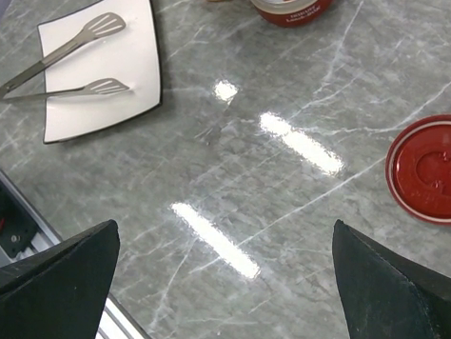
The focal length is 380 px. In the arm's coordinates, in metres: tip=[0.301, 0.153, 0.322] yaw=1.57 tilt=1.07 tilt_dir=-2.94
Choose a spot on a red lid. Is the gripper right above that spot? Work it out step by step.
Red lid: at (448, 163)
Going straight down, the gripper lands at: (328, 240)
Gap right in the picture ≈ 0.131 m
Gap up in the picture ≈ 0.080 m
Picture right, in the arm's axes = (cos(yaw), sin(yaw)) = (cos(1.57), sin(1.57)) = (0.001, 1.000)
Picture up, in the arm's axes = (-sin(yaw), cos(yaw)) = (-1.000, 0.001)
Move = gap right × picture right + gap up × picture up = 0.131 × (0.001, 1.000) + 0.080 × (-1.000, 0.001) = (-0.080, 0.131) m
Goal = tip + move = (0.301, 0.153) + (-0.080, 0.131) = (0.221, 0.284) m
Distance to move = √((-0.080)² + 0.131²) = 0.153 m
Lined up (within 0.02 m)? 0.153 ≥ 0.02, so no
